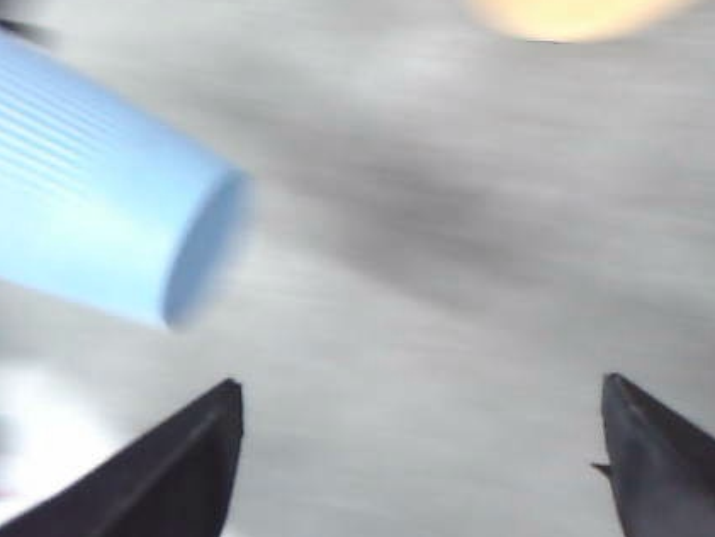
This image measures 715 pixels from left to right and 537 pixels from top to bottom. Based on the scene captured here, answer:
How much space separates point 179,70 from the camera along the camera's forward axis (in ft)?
1.97

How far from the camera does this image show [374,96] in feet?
1.50

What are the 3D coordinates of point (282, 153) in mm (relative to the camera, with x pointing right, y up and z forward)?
(-47, 73, 487)

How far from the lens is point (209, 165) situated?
23.7cm

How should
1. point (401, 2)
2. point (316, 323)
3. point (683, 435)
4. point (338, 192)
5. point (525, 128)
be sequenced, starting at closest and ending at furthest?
point (683, 435)
point (525, 128)
point (316, 323)
point (338, 192)
point (401, 2)

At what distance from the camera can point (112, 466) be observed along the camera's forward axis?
3.89 inches

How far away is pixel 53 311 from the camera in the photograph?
1.857 feet

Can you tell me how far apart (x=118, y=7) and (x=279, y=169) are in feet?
1.07

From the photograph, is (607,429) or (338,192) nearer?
(607,429)

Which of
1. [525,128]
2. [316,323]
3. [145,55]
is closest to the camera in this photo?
[525,128]

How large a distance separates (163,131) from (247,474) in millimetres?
217

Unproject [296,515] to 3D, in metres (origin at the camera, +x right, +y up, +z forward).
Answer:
(-0.028, -0.115, 0.370)

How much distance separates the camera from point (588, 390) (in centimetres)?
30.8

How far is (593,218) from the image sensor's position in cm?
33.7

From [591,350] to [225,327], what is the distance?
0.22 metres

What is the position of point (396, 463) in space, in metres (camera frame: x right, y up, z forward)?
(0.018, -0.086, 0.349)

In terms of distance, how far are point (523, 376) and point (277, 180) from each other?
219mm

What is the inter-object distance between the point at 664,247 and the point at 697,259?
14 mm

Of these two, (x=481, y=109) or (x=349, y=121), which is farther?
(x=349, y=121)

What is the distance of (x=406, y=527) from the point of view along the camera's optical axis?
33.3 centimetres

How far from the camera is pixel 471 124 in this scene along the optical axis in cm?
40.4

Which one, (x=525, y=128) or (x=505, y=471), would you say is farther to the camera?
(x=525, y=128)

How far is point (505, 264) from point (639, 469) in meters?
0.25
